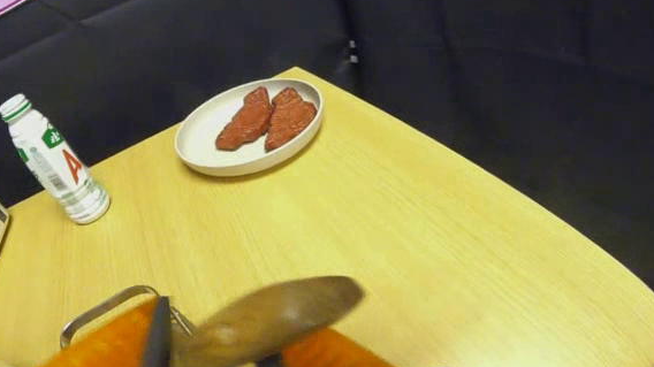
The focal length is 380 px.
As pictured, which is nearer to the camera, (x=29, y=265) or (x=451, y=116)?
(x=29, y=265)

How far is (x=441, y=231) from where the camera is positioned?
29.4cm

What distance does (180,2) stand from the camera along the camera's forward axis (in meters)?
0.56

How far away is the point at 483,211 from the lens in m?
0.30

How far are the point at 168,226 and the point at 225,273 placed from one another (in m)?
0.11

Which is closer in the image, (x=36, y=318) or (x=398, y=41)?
(x=36, y=318)

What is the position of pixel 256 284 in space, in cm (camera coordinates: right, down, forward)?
(-5.3, 9.5, 29.1)

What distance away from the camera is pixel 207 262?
318 millimetres

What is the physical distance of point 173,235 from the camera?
1.167ft

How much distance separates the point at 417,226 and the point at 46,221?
475 millimetres

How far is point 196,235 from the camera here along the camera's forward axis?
34.9 cm

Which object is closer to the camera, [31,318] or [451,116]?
[31,318]

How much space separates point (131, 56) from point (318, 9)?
1.387 feet

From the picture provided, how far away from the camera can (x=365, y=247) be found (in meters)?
0.30

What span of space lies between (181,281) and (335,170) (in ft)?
0.64

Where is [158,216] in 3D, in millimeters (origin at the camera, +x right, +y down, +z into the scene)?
(-185, 46, 383)

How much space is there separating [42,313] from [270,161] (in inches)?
12.37

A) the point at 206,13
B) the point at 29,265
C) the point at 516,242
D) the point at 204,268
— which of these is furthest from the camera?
the point at 206,13

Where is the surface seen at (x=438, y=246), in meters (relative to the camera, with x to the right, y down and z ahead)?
(0.091, 0.057, 0.284)

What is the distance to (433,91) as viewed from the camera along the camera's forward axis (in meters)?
0.79

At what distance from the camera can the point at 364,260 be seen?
11.41 inches

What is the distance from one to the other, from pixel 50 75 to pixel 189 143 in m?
0.32

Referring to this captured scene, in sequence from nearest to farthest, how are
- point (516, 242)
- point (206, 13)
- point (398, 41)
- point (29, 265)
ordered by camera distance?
1. point (516, 242)
2. point (29, 265)
3. point (206, 13)
4. point (398, 41)
